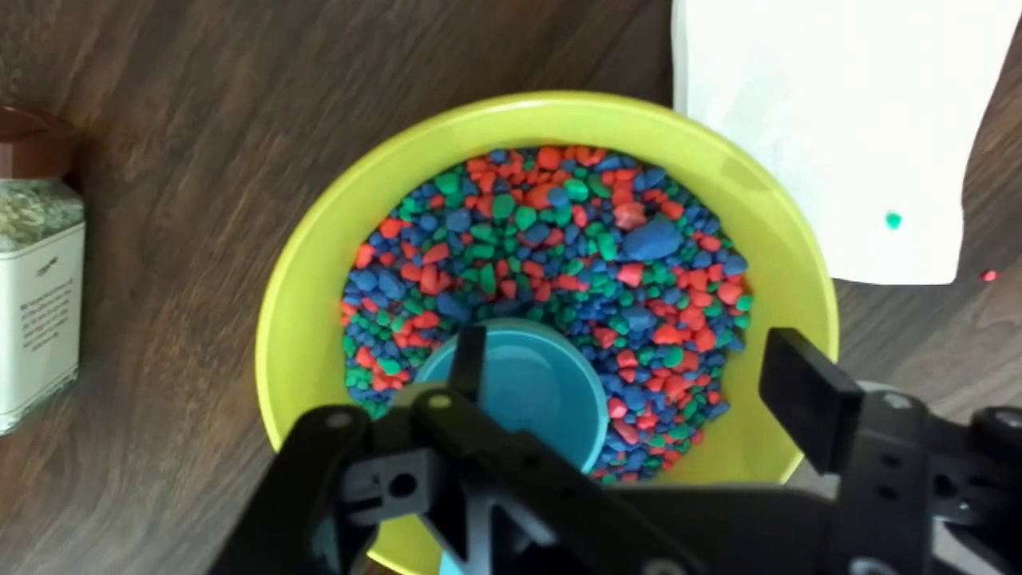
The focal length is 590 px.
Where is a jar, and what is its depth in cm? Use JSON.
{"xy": [41, 204], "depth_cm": 19.2}
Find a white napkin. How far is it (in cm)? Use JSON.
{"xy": [842, 86], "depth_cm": 20.4}
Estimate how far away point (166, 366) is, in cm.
24.4
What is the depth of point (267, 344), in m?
0.17
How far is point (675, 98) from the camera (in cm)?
20.2
